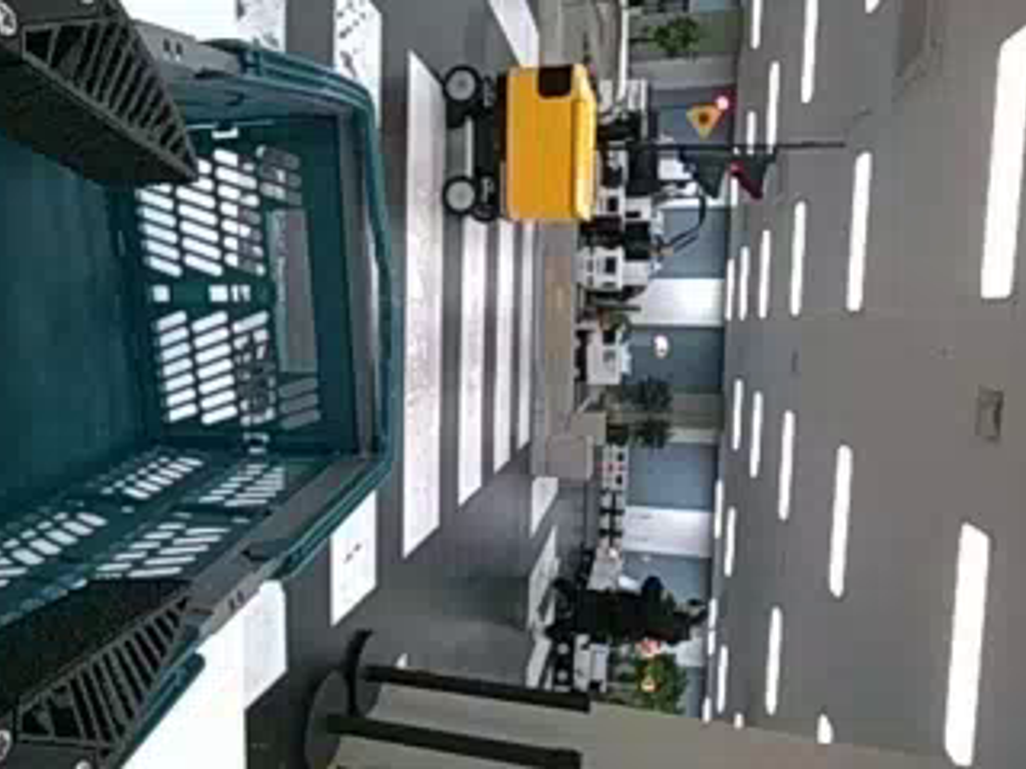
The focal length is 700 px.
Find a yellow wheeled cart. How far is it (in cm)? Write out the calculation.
Position in the image: (553, 145)
Edge pixels: (519, 68), (519, 219)
Apparent size = 219 - 68 = 151 px
Physical size: about 71.2 cm
Distance from the camera = focal length * physical size / apparent size = 700 * 71.2 / 151 = 330.1 cm
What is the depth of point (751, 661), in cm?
895.9
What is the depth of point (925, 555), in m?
4.094
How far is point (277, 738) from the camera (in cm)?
211.3
